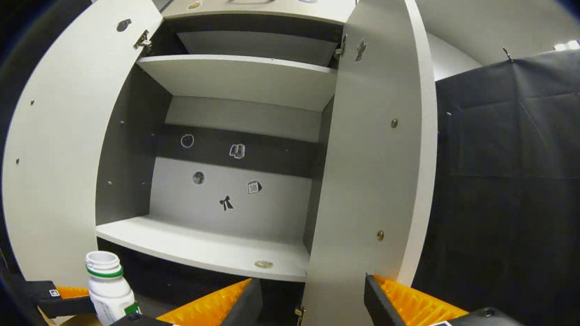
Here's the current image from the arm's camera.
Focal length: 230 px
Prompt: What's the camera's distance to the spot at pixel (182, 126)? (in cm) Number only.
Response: 64.0

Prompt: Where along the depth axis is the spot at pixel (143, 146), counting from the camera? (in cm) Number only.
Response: 54.2

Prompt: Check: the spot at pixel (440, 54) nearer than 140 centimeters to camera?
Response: No

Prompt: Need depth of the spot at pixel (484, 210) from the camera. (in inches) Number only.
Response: 25.6

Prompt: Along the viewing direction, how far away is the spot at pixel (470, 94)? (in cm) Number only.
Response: 84.9

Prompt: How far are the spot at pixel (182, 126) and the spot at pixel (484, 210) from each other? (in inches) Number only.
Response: 46.5

